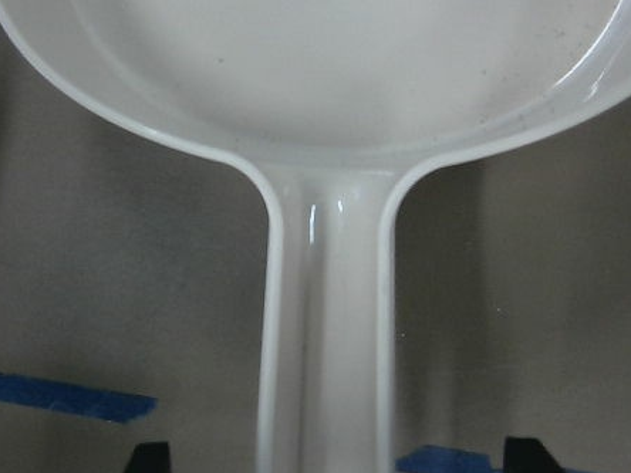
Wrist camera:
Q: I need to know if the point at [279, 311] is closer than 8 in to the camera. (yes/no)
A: Yes.
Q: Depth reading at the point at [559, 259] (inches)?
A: 8.5 in.
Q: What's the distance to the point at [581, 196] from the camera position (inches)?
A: 8.5 in.
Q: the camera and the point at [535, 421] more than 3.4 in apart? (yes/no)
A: Yes.
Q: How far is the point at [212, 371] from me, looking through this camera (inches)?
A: 8.8 in.
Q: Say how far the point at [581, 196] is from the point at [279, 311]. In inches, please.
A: 4.6 in.
